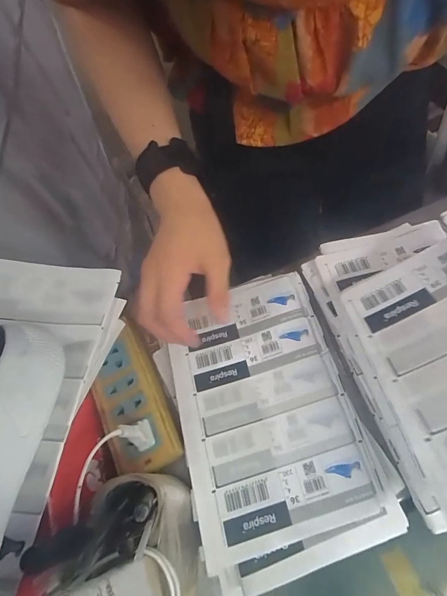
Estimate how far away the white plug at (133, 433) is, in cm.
28.6
